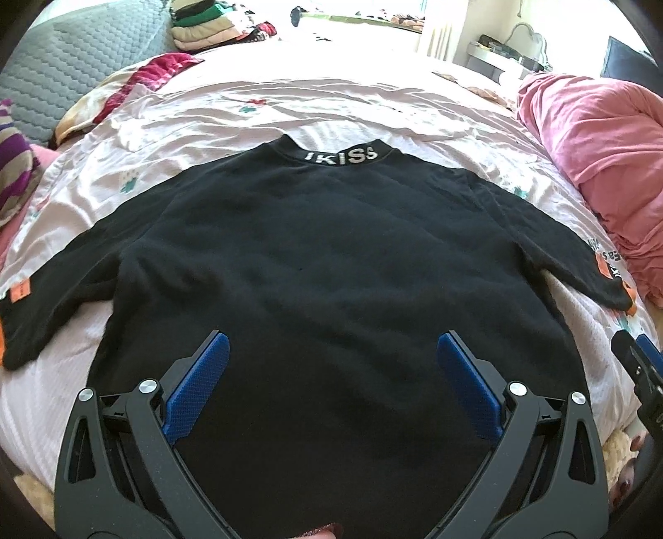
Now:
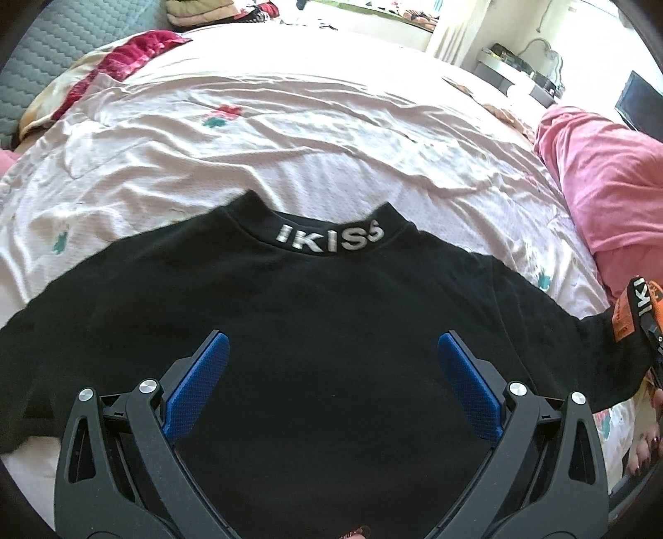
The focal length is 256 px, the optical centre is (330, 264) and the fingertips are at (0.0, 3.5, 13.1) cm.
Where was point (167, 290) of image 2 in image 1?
[230, 184]
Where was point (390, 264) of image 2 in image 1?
[385, 170]
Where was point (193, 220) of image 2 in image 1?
[247, 151]
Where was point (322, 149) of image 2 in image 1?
[330, 118]
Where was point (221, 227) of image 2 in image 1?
[267, 152]
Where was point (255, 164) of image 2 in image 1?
[283, 128]
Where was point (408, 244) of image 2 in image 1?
[397, 161]
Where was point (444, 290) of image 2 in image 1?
[429, 185]
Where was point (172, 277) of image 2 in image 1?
[234, 178]
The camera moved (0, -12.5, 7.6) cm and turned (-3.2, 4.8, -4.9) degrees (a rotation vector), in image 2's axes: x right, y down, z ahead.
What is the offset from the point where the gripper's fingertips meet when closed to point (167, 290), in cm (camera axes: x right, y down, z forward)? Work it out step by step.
Match in image 1: (230, 184)
Lens distortion: too large to triangulate
Depth by eye: about 15.6 cm
Right of the camera: about -11.8 cm
Down from the camera: about 1.9 cm
From the fingertips = (right, down, depth) - fingertips = (-11.8, 1.9, 15.6) - (0.0, 3.5, 13.1) = (-11.8, -1.6, 2.5) cm
If I closed now, would that point be between the fingertips? no
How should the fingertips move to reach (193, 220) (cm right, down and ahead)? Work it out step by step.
Match in image 1: (247, 151)
Lens distortion: too large to triangulate
Depth by eye: about 18.6 cm
Right of the camera: about -11.3 cm
Down from the camera: about -3.6 cm
From the fingertips = (right, down, depth) - fingertips = (-11.3, -3.6, 18.6) - (0.0, 3.5, 13.1) = (-11.3, -7.1, 5.5) cm
If I closed now, would that point be between the fingertips? no
